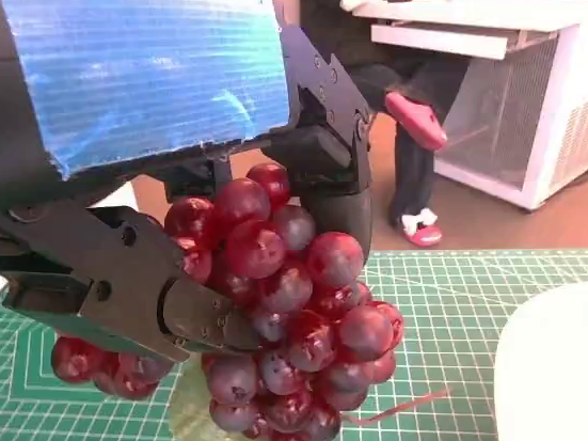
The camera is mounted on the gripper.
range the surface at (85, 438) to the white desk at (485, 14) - 55.7 inches.
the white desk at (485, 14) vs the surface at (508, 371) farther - The white desk at (485, 14).
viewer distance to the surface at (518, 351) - 7.4 inches.
